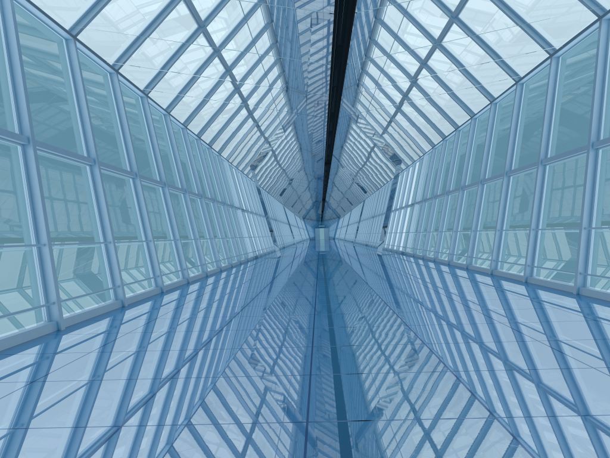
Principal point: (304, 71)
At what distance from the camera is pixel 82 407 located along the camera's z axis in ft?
10.1

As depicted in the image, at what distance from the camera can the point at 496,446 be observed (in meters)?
2.34

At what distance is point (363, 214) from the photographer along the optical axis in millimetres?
42227

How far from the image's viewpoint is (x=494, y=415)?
2.74 metres

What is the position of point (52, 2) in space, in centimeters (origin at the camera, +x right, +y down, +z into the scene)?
(-378, -104, 754)

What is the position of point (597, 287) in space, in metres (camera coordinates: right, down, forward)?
(16.70, 12.31, 28.77)

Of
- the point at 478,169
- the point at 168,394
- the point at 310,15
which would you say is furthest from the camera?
the point at 478,169

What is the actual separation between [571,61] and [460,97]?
2902cm

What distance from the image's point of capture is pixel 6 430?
8.93ft

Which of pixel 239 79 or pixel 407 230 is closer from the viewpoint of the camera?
pixel 239 79

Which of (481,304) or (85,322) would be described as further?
(481,304)

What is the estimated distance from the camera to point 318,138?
1452cm

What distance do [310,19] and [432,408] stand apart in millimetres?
4543

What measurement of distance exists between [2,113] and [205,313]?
37.8m

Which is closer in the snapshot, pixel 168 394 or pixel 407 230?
pixel 168 394

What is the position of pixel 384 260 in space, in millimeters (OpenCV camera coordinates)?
(2851, 6776, 18079)

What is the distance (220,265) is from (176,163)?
3.58 meters

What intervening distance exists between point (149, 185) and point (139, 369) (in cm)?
2463

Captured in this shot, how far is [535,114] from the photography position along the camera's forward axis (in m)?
33.1

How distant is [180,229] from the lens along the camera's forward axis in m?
25.1

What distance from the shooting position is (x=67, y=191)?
31.1m

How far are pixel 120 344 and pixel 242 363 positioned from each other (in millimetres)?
1599

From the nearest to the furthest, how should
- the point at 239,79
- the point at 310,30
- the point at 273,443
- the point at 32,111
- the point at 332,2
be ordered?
the point at 273,443, the point at 332,2, the point at 310,30, the point at 239,79, the point at 32,111
